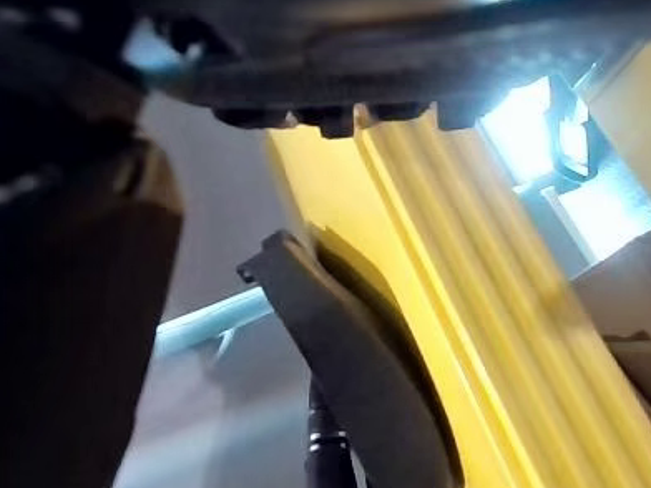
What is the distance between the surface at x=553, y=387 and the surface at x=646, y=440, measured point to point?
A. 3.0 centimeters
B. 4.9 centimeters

A

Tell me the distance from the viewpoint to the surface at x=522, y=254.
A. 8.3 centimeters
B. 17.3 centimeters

B

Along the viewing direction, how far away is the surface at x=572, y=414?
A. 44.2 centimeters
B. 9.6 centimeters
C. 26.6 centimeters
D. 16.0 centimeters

D

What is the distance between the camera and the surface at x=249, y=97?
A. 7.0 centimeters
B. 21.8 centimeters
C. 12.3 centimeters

A

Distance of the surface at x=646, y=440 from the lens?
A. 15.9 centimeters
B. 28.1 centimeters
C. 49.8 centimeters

A

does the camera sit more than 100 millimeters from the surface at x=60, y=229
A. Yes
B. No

B

